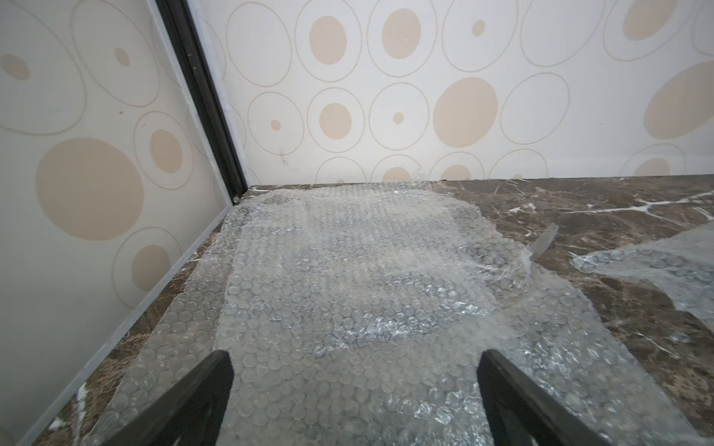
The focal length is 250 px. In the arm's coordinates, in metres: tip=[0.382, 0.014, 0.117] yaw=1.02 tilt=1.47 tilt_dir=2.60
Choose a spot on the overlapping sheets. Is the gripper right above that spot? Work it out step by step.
Overlapping sheets: pixel (348, 270)
Where the gripper would land: below the image
Gap right in the image ~ -0.013 m
Gap up in the image ~ 0.160 m
Image right, in the arm's axes = (cos(yaw), sin(yaw)) = (cos(1.02), sin(1.02)) = (0.523, 0.852)
Image up, in the arm's axes = (-sin(yaw), cos(yaw)) = (-0.852, 0.523)
Move = gap right * image right + gap up * image up = -0.013 * (0.523, 0.852) + 0.160 * (-0.852, 0.523) = (-0.143, 0.073) m
Target = tip + move = (0.382, 0.014) + (-0.143, 0.073) = (0.239, 0.087) m
Length of the move = sqrt((-0.143)**2 + 0.073**2) = 0.161 m
Lined up (within 0.02 m)? 0.161 >= 0.02, so no
